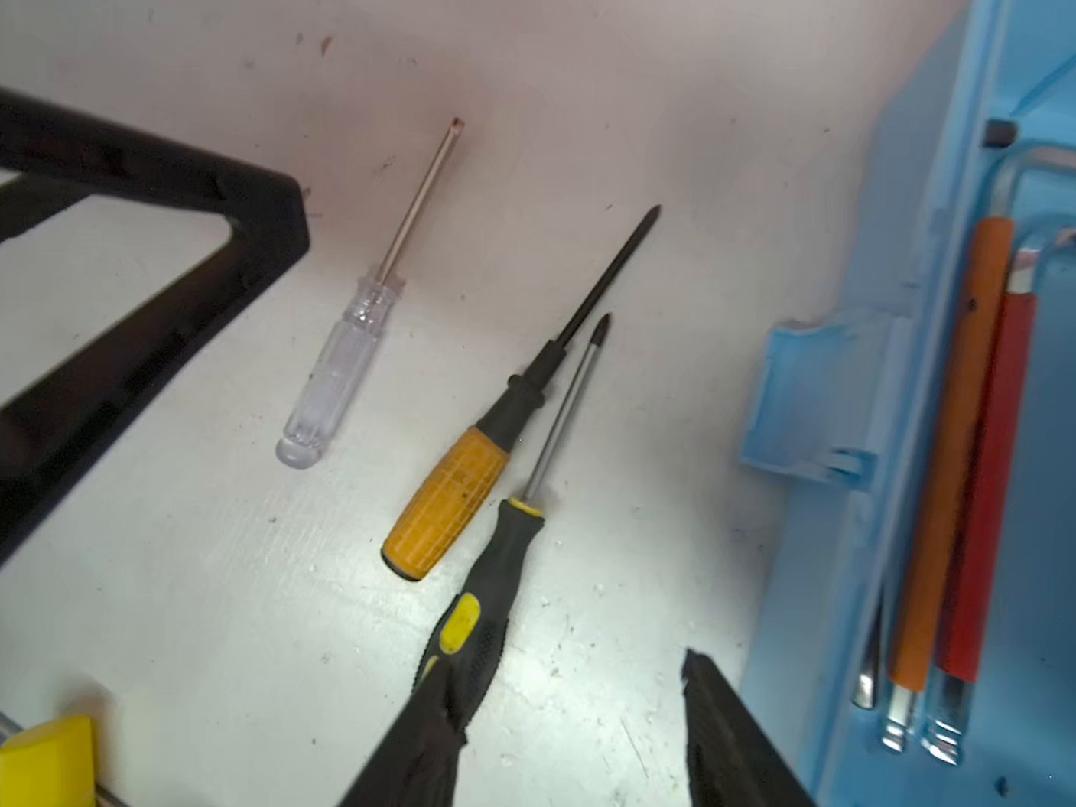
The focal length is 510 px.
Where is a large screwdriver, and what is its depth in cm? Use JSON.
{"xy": [451, 494], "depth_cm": 18.2}
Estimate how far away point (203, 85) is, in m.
0.23
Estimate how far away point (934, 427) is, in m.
0.19
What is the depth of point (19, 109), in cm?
6.9
